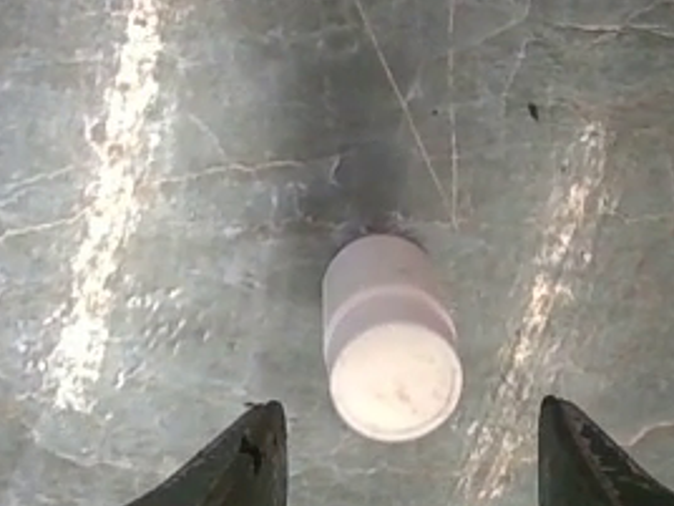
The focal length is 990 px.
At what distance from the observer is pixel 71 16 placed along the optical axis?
19.4cm

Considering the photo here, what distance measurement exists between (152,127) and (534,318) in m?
0.091

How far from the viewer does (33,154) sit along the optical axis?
0.664 feet

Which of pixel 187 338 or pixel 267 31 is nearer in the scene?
pixel 267 31

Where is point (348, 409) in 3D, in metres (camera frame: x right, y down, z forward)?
(0.002, 0.027, 0.171)

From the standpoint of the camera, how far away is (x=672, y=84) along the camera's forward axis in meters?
0.200

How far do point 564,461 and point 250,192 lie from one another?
0.106 metres

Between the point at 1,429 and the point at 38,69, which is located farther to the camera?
the point at 1,429

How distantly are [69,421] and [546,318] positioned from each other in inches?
4.27

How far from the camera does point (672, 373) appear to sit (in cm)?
22.1

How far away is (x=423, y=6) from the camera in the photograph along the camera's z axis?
7.63 inches

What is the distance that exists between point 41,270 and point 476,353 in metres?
0.095

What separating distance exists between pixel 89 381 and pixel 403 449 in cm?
7.2

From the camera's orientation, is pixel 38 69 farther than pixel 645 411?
No

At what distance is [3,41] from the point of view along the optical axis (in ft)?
0.640

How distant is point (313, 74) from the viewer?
198 millimetres

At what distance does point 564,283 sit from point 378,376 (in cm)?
6.4

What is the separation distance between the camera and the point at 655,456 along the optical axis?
0.229 metres

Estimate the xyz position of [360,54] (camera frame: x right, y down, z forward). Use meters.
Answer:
(0.005, -0.039, 0.197)

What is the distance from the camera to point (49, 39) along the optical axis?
0.195 meters

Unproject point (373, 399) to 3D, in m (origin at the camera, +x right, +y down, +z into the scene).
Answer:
(0.006, 0.025, 0.170)
